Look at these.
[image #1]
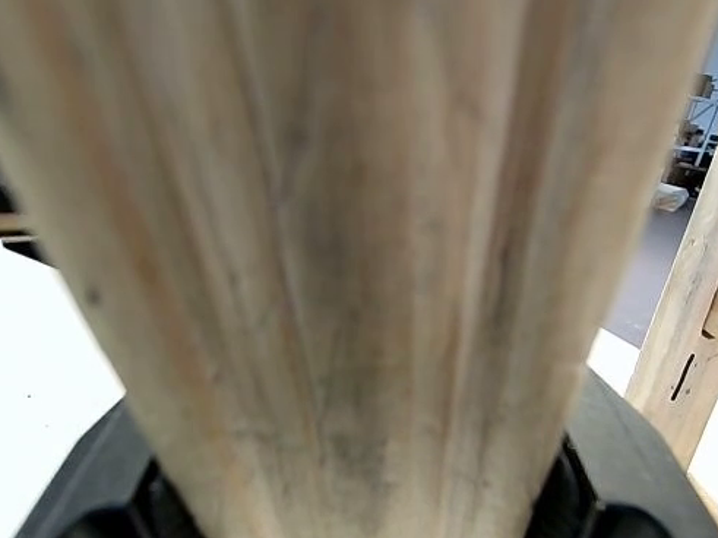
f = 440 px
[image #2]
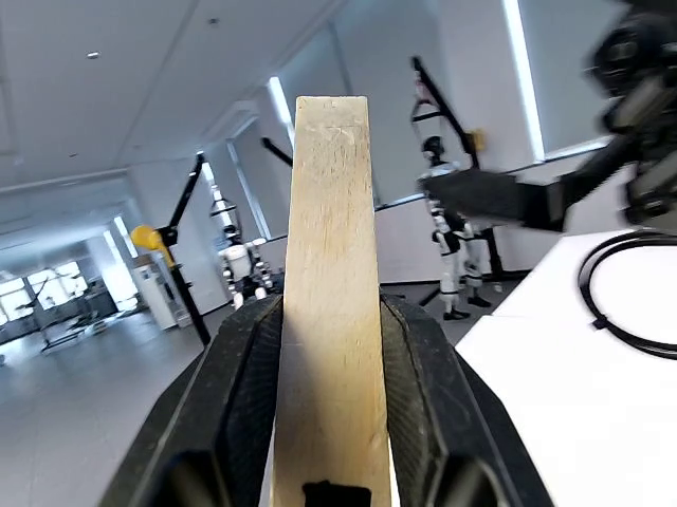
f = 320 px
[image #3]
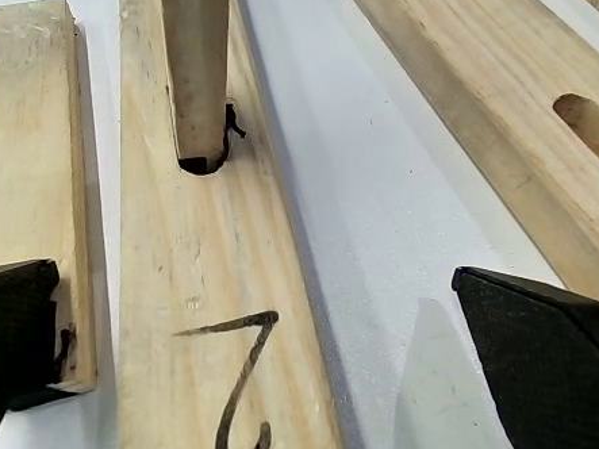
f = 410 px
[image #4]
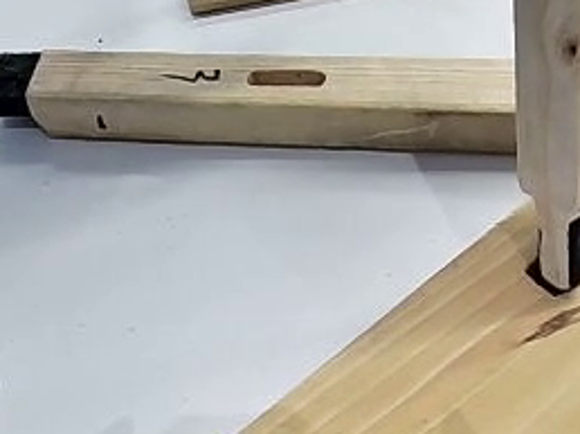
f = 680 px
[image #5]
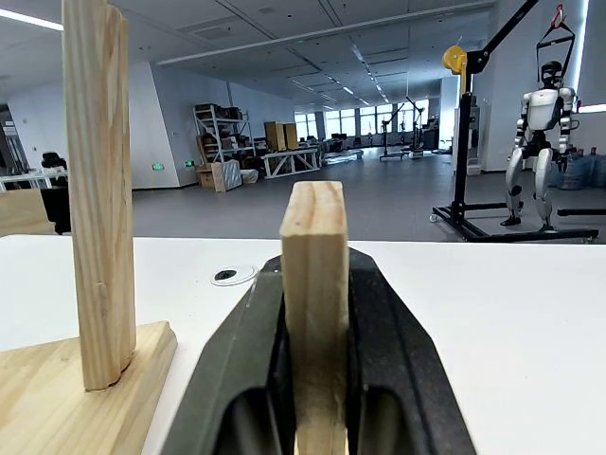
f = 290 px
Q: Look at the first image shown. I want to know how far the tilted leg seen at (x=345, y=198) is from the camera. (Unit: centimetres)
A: 4.3 cm
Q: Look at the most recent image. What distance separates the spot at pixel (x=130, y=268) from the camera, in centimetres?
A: 17.5 cm
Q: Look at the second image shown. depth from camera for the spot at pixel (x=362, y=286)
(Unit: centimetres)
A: 9.0 cm
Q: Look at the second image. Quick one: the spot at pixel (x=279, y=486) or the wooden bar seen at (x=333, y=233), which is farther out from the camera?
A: The wooden bar seen at (x=333, y=233)
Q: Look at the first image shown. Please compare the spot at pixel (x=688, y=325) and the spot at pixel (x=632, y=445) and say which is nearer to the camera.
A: The spot at pixel (x=632, y=445)
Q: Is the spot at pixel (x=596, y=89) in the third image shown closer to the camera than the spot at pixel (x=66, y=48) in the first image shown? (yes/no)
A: No
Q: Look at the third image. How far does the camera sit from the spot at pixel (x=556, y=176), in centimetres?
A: 10.7 cm
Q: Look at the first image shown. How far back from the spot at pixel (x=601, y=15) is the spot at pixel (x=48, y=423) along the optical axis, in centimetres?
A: 23.6 cm
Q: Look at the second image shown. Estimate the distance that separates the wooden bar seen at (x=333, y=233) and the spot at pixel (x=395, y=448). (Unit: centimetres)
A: 5.9 cm
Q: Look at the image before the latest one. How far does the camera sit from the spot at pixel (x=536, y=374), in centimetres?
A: 18.4 cm
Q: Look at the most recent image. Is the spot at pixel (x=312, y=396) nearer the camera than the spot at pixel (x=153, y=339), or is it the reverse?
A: The spot at pixel (x=312, y=396)
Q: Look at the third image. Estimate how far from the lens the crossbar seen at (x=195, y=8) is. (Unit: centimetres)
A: 6.6 cm
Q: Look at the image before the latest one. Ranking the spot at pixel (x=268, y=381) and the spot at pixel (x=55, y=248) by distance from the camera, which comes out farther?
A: The spot at pixel (x=55, y=248)
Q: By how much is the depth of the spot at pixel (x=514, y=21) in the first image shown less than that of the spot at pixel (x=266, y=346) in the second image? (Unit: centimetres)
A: 3.8 cm
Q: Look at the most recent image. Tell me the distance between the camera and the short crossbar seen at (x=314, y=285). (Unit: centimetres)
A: 5.8 cm
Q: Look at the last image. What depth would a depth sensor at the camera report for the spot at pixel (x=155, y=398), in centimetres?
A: 16.4 cm
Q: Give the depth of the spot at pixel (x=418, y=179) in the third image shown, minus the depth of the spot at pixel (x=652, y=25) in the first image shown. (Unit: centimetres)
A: 9.0 cm
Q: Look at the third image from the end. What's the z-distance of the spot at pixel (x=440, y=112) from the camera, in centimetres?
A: 13.9 cm
